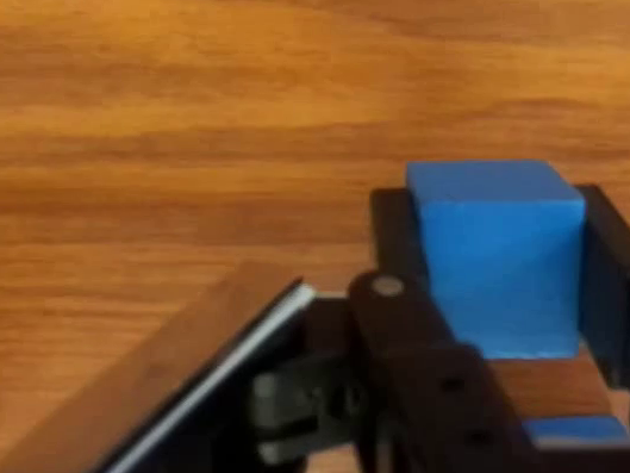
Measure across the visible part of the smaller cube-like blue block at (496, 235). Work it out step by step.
Real size ≈ 3.8 cm
Opposite edges: (496, 161), (496, 356)
Apparent size = 356 − 161 = 195 px
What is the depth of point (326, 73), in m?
0.207
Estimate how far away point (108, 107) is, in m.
0.209
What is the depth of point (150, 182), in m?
0.214
